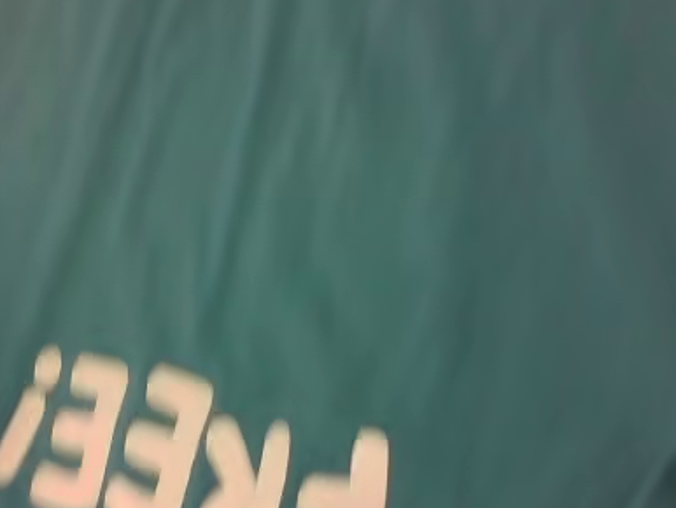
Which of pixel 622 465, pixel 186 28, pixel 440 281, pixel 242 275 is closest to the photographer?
pixel 622 465

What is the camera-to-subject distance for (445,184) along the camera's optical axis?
13.01 inches

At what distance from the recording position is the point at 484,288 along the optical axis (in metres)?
0.312

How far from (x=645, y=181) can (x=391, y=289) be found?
0.080m

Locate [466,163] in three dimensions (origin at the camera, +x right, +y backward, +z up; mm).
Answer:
(39, -328, 27)

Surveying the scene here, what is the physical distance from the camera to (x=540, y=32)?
32.9cm

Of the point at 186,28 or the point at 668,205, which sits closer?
the point at 668,205

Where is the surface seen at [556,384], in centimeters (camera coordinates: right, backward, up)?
(5.9, -29.2, -3.6)

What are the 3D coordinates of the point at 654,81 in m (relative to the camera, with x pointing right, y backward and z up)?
(0.086, -0.303, 0.047)

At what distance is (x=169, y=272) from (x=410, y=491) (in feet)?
0.425

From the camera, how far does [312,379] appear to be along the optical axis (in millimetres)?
333

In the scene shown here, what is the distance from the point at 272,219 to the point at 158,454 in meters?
0.090

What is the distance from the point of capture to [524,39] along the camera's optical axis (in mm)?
331

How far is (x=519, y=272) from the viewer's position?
1.011 ft

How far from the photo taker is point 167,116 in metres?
0.409

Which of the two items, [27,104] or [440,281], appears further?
[27,104]

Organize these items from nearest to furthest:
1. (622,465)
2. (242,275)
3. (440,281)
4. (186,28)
1. (622,465)
2. (440,281)
3. (242,275)
4. (186,28)

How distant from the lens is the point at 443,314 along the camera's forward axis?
31.5cm

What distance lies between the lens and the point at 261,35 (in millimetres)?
394

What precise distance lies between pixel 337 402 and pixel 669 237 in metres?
0.107

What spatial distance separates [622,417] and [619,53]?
104mm
